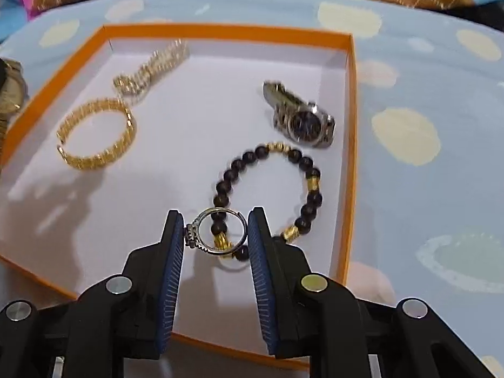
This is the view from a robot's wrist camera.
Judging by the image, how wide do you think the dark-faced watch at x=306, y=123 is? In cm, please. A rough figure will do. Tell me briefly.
Side to side, the width of the dark-faced watch at x=306, y=123 is about 2 centimetres.
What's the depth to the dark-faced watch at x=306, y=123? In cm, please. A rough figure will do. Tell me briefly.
The range from the camera to the dark-faced watch at x=306, y=123 is 19 centimetres.
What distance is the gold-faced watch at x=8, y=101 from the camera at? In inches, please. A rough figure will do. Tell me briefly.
The gold-faced watch at x=8, y=101 sits 5 inches from the camera.
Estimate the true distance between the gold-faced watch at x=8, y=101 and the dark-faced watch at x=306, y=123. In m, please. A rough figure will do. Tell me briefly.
Straight-line distance, the gold-faced watch at x=8, y=101 to the dark-faced watch at x=306, y=123: 0.15 metres.
